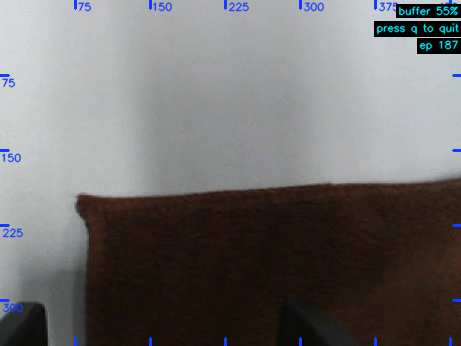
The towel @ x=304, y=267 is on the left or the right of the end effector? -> right
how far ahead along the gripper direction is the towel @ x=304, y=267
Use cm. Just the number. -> 3.6
